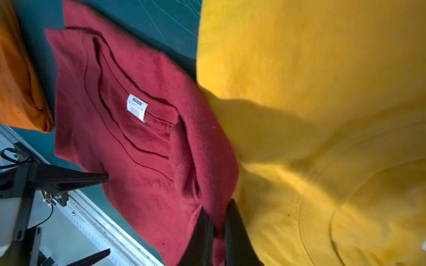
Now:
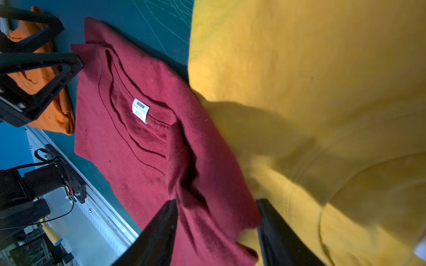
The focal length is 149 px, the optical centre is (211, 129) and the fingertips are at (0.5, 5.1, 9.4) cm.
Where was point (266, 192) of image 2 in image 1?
[276, 193]
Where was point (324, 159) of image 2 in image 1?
[342, 160]
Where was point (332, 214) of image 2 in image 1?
[345, 213]
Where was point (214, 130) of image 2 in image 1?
[221, 136]
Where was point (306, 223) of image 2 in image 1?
[317, 222]
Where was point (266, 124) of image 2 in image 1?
[280, 125]
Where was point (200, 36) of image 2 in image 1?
[213, 27]
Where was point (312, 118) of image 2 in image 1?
[330, 120]
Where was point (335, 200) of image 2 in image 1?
[351, 200]
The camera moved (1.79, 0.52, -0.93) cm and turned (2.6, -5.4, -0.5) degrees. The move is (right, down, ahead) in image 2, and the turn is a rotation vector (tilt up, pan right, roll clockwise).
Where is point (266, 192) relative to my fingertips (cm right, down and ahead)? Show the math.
Same point in image 1: (276, 193)
Lens distortion: small
Without the rotation = (276, 193) rotated by (-2.6, 5.4, 0.5) degrees = (295, 205)
Disparity in x = 295 - 266 = 29 px
Pixels from centre = 295 - 211 = 84 px
Depth = (focal length * move right - pixels from centre * move ahead) / disparity = (149 * 1.79 - 84 * (-0.93)) / 29 = (266.71 - (-78.12)) / 29 = 344.83 / 29 = 11.9 cm
Right of the camera ≈ 4.3 cm
Down from the camera ≈ 4.7 cm
From the fingertips = (right, down, depth) - fingertips = (4.3, 4.7, 11.9) - (0.5, 5.1, 9.4) = (3.8, -0.4, 2.5) cm
Would the fingertips close on that exact spot? no
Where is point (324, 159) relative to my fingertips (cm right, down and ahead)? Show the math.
Same point in image 1: (342, 160)
Lens distortion: small
Without the rotation = (342, 160) rotated by (-2.6, 5.4, 0.5) degrees = (371, 172)
Disparity in x = 371 - 324 = 47 px
Pixels from centre = 371 - 211 = 160 px
Depth = (focal length * move right - pixels from centre * move ahead) / disparity = (149 * 1.79 - 160 * (-0.93)) / 47 = (266.71 - (-148.8)) / 47 = 415.51 / 47 = 8.8 cm
Right of the camera = (x - centre x) * depth / focal length = (324 - 211) * 8.8 / 149 = 6.7 cm
Down from the camera = (y - centre y) * depth / focal length = (159 - 129) * 8.8 / 149 = 1.8 cm
From the fingertips = (right, down, depth) - fingertips = (6.7, 1.8, 8.8) - (0.5, 5.1, 9.4) = (6.2, -3.3, -0.6) cm
Would the fingertips close on that exact spot? no
